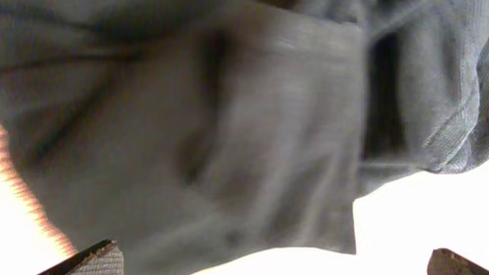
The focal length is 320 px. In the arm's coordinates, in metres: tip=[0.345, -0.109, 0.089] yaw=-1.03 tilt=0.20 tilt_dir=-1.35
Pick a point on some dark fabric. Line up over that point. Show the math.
Dark fabric: pixel (214, 99)
Going straight down, the gripper lands at: (242, 121)
Gap right in the image ≈ -0.014 m
Gap up in the image ≈ 0.019 m
Image right, in the arm's axes = (cos(yaw), sin(yaw)) = (cos(-1.03), sin(-1.03)) = (0.515, -0.857)
Image up, in the arm's axes = (-sin(yaw), cos(yaw)) = (0.857, 0.515)
Move = gap right · image right + gap up · image up = -0.014 · (0.515, -0.857) + 0.019 · (0.857, 0.515) = (0.009, 0.022) m
Goal = tip + move = (0.345, -0.109) + (0.009, 0.022) = (0.354, -0.087) m
Length of the move = √(0.009² + 0.022²) = 0.024 m
Lined up before moving (within 0.02 m)? 0.024 ≥ 0.02, so no
